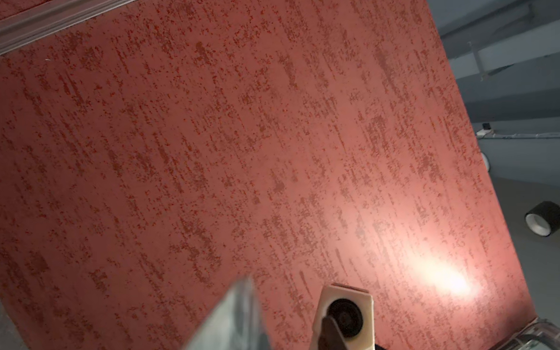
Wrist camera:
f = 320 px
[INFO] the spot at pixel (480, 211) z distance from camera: 75 centimeters
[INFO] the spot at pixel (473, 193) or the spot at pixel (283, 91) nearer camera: the spot at pixel (283, 91)
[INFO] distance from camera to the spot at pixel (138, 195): 60 centimeters
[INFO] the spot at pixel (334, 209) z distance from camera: 67 centimeters
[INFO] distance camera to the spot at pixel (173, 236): 61 centimeters
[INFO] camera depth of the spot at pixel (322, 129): 65 centimeters
